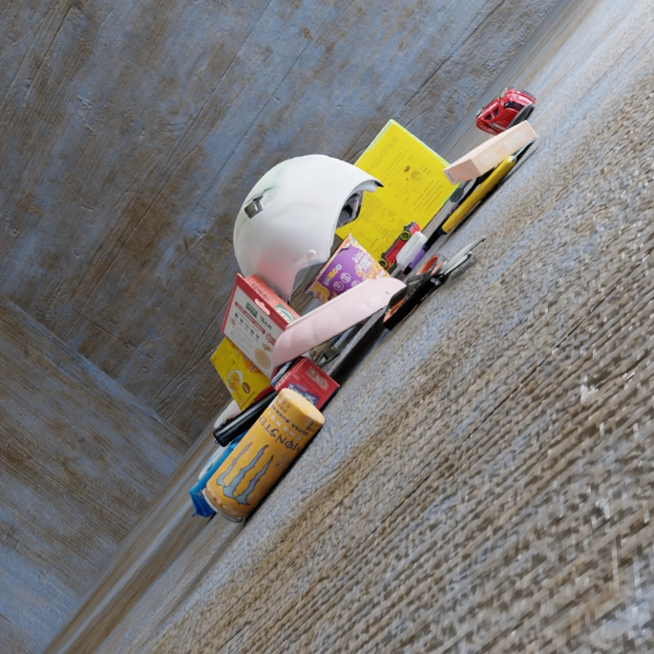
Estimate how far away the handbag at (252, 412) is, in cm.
142.4
